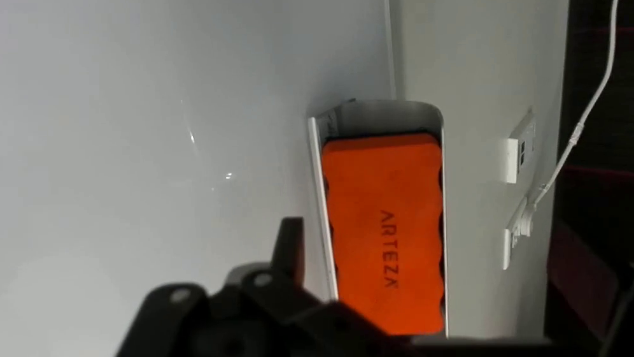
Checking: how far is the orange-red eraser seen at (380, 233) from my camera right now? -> 22.9 centimeters
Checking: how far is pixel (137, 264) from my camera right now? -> 17.2 centimeters
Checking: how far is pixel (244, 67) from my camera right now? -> 20.5 centimeters
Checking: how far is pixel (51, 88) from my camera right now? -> 14.2 centimeters
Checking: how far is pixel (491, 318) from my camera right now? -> 70.1 centimeters
